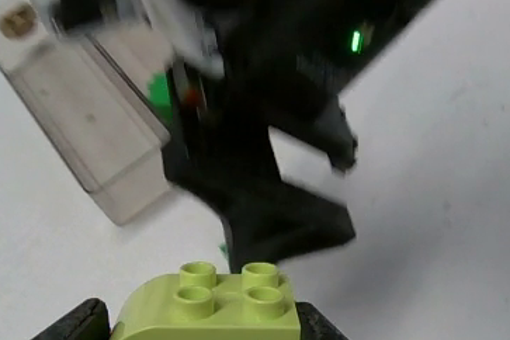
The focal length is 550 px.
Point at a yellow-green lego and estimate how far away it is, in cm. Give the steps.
Location: (198, 332)
Opposite edges: (115, 330), (300, 332)
Apparent size = √((300 - 115)² + (332 - 330)²) = 185 px
Actual size ≈ 4.2 cm
Distance from the camera = focal length · actual size / apparent size = 550 · 4.2 / 185 = 12.5 cm
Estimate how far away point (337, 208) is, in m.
0.257
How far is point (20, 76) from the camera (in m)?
0.542
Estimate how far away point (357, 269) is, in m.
0.409
